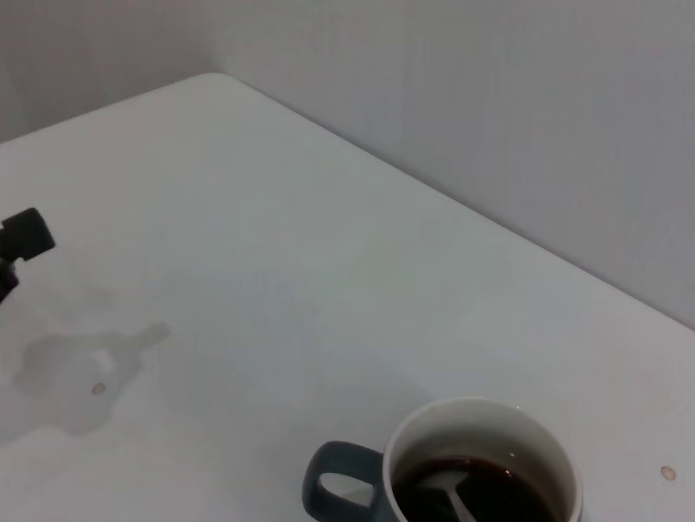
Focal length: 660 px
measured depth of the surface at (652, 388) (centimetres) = 40.3
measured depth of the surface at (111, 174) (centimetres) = 57.4
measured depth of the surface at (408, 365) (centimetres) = 41.3
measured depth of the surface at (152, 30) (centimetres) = 76.0
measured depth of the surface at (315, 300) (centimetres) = 45.7
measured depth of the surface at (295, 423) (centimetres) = 38.1
